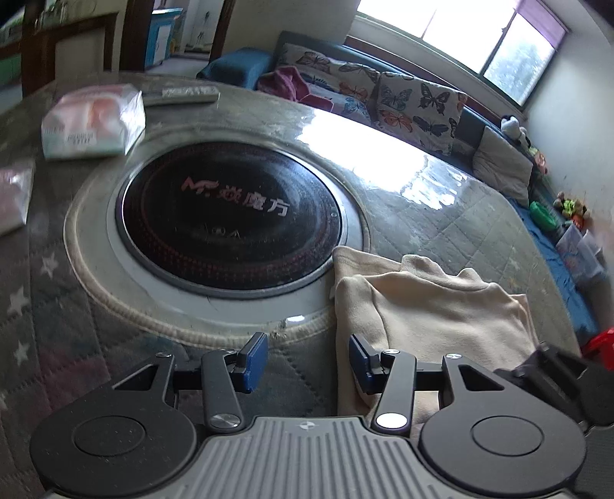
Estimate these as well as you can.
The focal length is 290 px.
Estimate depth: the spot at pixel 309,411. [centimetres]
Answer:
The camera is 16.2 cm from the spot at pixel 309,411.
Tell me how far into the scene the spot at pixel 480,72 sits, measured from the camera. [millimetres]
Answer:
The camera is 1884 mm from the spot at pixel 480,72.
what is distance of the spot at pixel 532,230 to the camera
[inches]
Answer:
Maybe 56.7 in.
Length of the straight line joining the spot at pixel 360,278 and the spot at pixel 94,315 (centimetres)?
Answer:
I get 19.4 cm.
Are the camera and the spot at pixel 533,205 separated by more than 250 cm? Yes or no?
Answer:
No.
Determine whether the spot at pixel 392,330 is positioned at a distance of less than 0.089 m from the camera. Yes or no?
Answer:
No.
